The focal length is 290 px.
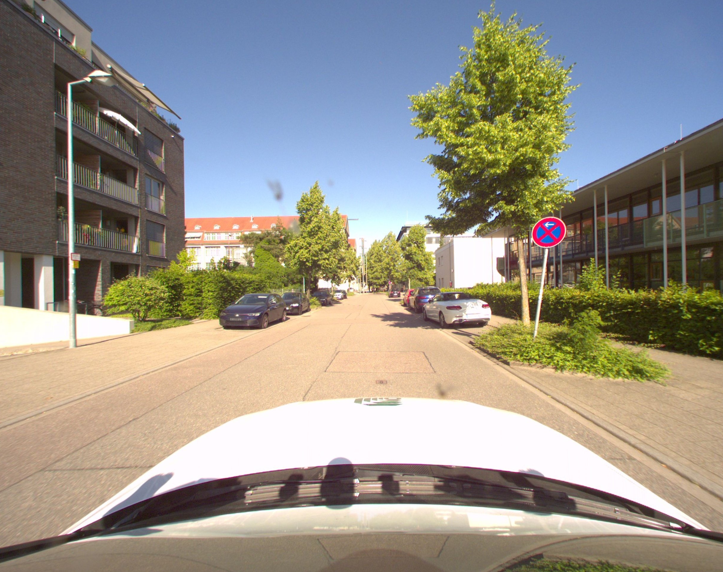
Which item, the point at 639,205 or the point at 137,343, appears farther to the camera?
the point at 639,205

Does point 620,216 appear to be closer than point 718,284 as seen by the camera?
No

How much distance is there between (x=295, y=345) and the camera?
27.3 feet

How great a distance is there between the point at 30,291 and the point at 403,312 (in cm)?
2062

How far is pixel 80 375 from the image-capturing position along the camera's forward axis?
18.5 ft

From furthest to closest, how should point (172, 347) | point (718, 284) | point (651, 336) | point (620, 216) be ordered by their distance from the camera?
point (620, 216) → point (718, 284) → point (172, 347) → point (651, 336)

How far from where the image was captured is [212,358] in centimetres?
699

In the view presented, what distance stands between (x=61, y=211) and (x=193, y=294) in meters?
7.89

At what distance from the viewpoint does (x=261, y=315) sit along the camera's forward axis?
12.0 meters

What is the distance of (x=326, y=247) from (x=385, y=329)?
11.7m

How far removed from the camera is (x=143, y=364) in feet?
21.6

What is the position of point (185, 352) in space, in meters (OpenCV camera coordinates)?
(-4.54, 1.71, 7.69)

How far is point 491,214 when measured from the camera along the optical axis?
23.7 feet

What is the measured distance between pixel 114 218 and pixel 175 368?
697 inches

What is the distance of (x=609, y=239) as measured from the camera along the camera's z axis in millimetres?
15673

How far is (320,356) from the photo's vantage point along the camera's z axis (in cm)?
679

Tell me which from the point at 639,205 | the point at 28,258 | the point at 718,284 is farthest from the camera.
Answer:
the point at 639,205

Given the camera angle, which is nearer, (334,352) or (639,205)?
(334,352)

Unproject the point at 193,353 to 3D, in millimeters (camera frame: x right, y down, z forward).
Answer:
(-4337, 1718, 7652)

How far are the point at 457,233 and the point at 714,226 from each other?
11578 mm

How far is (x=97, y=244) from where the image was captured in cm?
1579

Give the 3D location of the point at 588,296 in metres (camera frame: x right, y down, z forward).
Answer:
(6.85, 0.32, 8.39)

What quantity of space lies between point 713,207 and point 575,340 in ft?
39.9
